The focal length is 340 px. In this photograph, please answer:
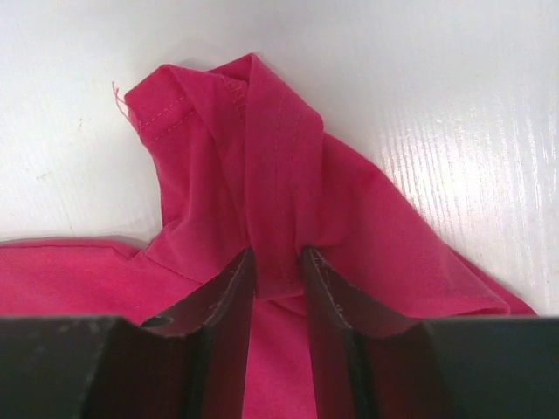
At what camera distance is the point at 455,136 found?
13.6 cm

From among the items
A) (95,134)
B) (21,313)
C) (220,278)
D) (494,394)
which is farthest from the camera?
(21,313)

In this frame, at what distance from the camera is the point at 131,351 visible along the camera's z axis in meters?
0.036

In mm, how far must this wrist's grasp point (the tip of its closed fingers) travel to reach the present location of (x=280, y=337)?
42

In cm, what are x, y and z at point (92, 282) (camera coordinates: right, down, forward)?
(-9.9, 3.6, 17.7)

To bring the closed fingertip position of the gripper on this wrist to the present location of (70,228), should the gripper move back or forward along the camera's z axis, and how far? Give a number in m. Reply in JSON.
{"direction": "forward", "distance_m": 0.028}

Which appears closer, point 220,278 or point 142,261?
point 220,278

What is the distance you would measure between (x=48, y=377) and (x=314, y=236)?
11.1cm

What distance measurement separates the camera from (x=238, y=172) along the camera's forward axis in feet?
0.451

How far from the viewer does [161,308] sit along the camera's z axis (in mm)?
173

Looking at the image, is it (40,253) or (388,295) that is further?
(40,253)

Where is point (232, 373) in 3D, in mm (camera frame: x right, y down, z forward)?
(-12, 39, 82)

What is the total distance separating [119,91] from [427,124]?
0.135 m

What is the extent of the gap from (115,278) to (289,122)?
119 mm

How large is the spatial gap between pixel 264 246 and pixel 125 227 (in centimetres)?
7.9

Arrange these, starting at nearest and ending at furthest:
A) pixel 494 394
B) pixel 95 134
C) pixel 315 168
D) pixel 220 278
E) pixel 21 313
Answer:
pixel 494 394, pixel 220 278, pixel 315 168, pixel 95 134, pixel 21 313

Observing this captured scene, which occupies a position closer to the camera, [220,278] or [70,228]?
[220,278]

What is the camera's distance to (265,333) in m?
0.161

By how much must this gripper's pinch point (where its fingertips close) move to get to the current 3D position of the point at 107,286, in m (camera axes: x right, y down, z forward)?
(-0.088, 0.020, 0.026)

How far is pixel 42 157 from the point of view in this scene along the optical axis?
0.170 metres

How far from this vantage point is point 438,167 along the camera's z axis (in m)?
0.140

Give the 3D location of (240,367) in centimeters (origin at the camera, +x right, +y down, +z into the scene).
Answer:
(-1.1, 4.4, 9.7)

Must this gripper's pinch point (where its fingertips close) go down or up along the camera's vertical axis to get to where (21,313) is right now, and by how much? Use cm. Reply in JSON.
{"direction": "down", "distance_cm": 4.0}

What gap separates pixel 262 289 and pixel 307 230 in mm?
33

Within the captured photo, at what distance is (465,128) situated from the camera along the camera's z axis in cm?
13.4

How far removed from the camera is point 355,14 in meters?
0.131

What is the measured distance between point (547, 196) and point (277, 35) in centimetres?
12.7
